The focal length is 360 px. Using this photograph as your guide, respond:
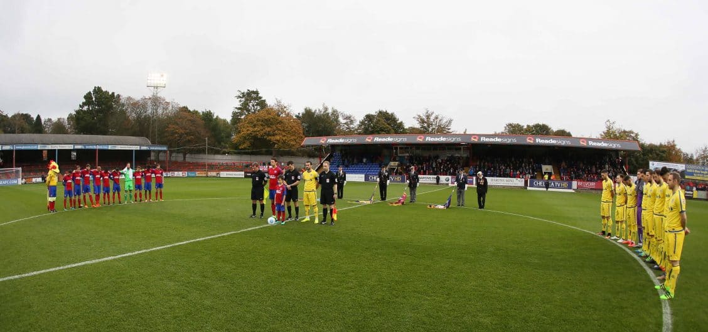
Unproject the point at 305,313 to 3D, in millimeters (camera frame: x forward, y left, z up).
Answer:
(4723, 633, -1918)

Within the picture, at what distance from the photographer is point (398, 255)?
7.59m

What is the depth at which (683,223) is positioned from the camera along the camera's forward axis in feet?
19.0

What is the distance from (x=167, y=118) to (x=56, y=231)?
60907 millimetres

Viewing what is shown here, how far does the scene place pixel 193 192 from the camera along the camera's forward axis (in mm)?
23141

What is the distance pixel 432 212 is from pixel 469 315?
9938 millimetres

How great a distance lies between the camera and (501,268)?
6762mm

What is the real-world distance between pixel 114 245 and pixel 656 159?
211 ft

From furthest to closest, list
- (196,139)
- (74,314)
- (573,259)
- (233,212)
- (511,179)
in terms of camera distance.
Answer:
(196,139) → (511,179) → (233,212) → (573,259) → (74,314)

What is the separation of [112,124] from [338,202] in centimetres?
6564

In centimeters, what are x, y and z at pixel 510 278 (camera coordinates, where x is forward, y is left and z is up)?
(620, -268, -193)

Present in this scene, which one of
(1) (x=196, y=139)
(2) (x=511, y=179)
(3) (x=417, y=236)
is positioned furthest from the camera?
(1) (x=196, y=139)

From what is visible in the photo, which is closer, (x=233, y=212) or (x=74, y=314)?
(x=74, y=314)

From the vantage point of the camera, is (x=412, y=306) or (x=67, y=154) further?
(x=67, y=154)

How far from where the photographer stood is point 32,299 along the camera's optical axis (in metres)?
5.13

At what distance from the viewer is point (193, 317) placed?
460 centimetres

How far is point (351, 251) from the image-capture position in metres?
7.82

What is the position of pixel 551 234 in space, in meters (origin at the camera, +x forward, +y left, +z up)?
(10.33, -5.61, -1.95)

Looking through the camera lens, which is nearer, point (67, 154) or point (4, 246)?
point (4, 246)

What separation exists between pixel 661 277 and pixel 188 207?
49.5 ft

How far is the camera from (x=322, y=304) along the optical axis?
16.4ft

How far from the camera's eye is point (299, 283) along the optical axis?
228 inches

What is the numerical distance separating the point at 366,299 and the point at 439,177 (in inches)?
1226
